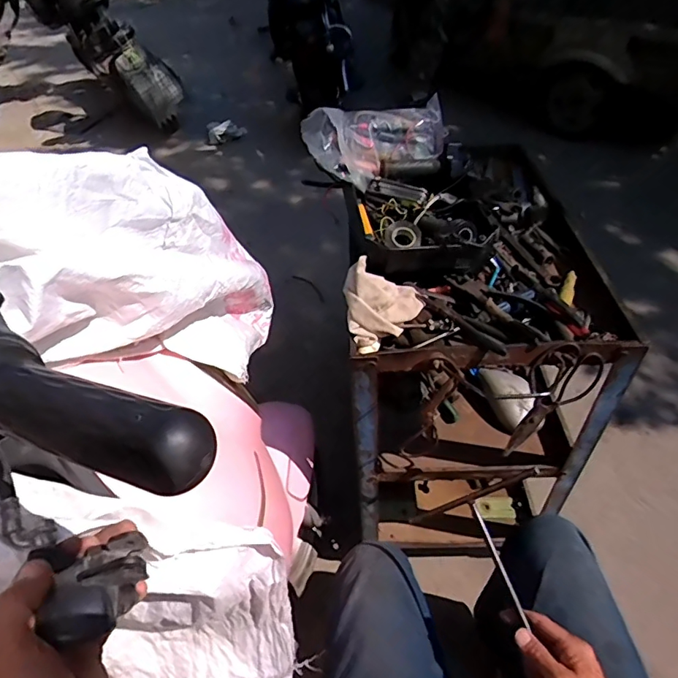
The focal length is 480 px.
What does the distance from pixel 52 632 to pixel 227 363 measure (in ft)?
1.01

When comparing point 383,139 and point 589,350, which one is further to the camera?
point 383,139

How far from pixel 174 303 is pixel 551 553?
23.12 inches

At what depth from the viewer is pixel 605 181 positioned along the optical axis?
210.1 cm

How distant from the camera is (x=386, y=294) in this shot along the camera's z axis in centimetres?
66.5

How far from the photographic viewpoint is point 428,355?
2.084ft

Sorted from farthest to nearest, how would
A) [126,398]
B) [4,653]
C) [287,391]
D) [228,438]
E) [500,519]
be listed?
[287,391] > [500,519] > [228,438] > [4,653] > [126,398]

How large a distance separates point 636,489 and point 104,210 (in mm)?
1345

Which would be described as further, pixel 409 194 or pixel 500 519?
pixel 500 519

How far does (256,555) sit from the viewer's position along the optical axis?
0.45m

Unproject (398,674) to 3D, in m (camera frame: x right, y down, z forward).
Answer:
(0.072, 0.405, 0.584)

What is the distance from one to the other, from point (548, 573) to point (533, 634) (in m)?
0.11

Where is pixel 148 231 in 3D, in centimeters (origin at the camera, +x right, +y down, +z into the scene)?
(-20.4, -11.6, 51.9)

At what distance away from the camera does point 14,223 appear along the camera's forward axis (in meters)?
0.37

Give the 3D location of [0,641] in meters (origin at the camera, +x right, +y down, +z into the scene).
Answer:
(-0.197, 0.176, 0.281)

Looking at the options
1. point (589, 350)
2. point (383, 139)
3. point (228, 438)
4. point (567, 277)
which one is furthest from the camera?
point (383, 139)

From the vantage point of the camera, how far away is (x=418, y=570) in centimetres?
110.4

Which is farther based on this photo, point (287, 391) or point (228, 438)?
point (287, 391)

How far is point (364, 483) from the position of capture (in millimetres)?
881

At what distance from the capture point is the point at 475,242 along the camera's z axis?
27.79 inches

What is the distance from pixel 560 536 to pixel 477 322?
320 mm

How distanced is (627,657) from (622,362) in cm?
35.3

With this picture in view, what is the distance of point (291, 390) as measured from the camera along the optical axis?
1525mm
